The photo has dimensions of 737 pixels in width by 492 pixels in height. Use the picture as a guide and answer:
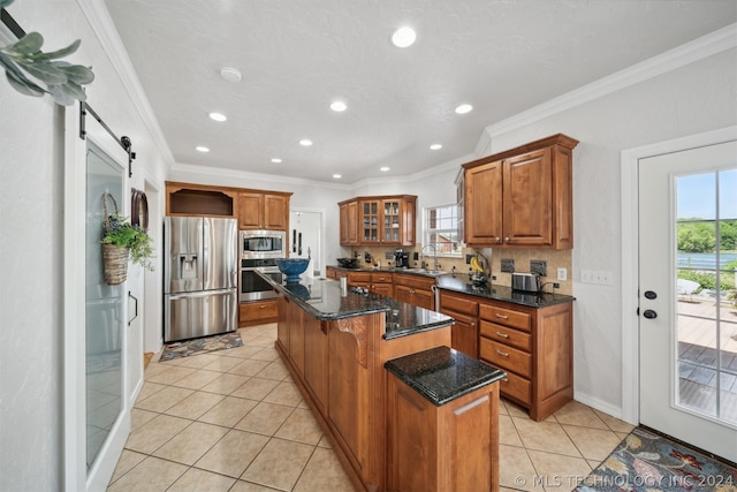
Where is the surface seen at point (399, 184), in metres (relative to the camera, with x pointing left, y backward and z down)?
(-0.59, -5.35, -1.18)

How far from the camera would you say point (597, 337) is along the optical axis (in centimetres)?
229

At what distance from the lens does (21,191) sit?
959 millimetres

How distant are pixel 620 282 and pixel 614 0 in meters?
1.87

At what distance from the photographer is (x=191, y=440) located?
6.39 ft

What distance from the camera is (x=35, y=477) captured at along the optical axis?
1.02m

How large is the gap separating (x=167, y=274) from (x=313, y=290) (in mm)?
2858

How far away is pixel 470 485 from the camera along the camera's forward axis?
122cm

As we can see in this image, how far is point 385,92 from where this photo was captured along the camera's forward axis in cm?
242

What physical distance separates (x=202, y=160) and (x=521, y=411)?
5.12 metres

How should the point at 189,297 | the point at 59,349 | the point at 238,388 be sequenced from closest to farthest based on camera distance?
the point at 59,349 < the point at 238,388 < the point at 189,297

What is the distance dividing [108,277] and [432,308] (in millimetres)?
3269

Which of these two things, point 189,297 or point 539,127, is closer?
point 539,127

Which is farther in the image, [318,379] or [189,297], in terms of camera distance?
[189,297]

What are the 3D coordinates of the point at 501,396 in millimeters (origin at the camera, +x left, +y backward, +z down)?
(-1176, -2449, 1334)

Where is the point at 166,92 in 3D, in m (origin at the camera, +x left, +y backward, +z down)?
(1.76, -2.41, -1.33)

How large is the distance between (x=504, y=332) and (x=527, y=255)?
2.93 feet

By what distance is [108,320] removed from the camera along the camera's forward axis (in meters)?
1.66

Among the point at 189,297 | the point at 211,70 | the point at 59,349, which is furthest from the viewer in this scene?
the point at 189,297

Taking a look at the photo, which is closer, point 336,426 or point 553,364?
point 336,426

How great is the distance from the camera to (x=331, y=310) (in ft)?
4.67

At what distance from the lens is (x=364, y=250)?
5730 millimetres

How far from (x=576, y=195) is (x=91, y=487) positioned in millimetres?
3747
